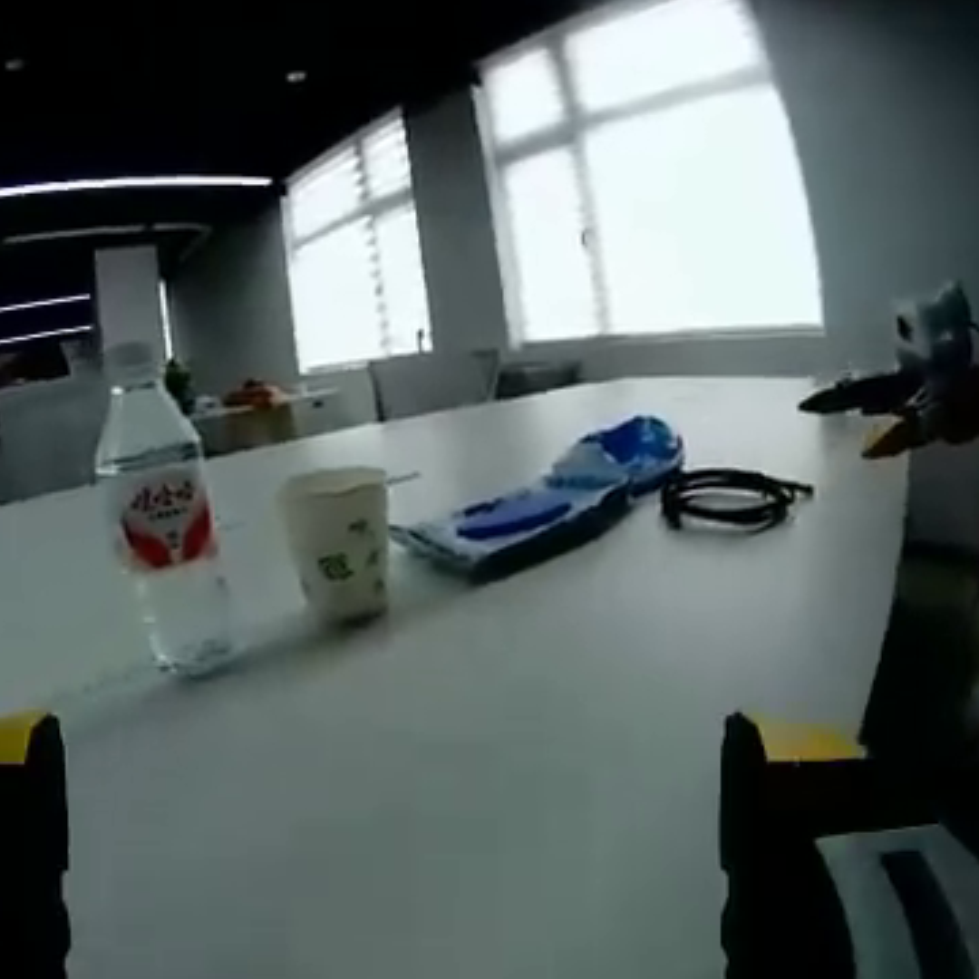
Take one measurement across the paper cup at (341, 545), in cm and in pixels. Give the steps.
Actual size ≈ 5.7 cm
Edges: (289, 545), (387, 545)
Size in the image = 387 - 289 = 98 px
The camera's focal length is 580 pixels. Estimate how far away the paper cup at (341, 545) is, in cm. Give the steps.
Depth = focal length · actual size / size in the image = 580 · 5.7 / 98 = 33.7 cm
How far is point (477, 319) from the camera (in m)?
3.30
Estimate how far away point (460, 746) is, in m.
0.20
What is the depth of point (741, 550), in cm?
34.0
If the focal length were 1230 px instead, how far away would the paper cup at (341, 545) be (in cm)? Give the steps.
Depth = focal length · actual size / size in the image = 1230 · 5.7 / 98 = 71.5 cm
